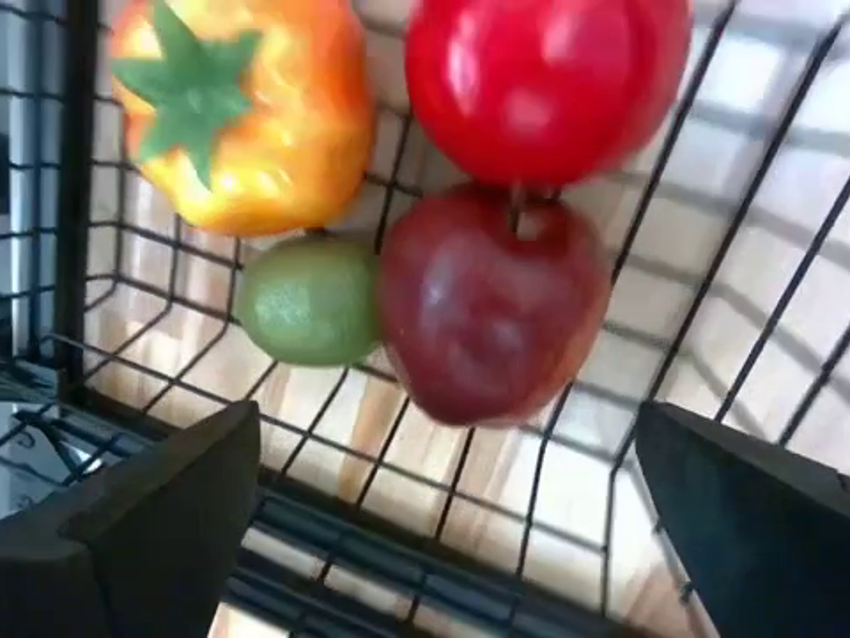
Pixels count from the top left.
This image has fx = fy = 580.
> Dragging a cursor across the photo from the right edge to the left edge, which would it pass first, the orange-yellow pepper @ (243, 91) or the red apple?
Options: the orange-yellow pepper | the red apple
the red apple
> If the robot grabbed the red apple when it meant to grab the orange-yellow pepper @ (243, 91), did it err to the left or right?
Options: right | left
right
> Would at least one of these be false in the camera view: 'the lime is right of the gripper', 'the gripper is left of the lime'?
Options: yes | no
yes
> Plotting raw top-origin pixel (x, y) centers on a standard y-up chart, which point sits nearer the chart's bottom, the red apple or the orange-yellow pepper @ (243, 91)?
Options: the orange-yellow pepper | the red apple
the orange-yellow pepper
